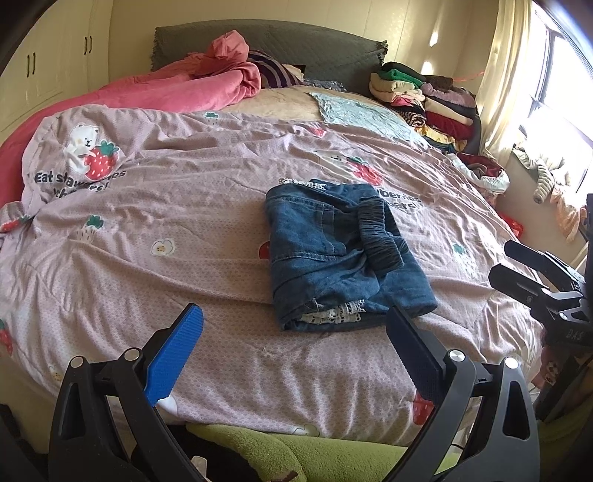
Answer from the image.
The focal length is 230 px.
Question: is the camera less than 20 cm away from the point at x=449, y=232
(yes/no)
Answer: no

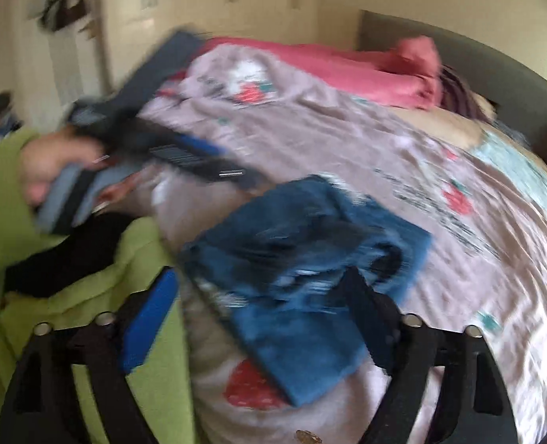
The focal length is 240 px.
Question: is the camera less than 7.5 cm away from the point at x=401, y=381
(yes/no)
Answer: yes

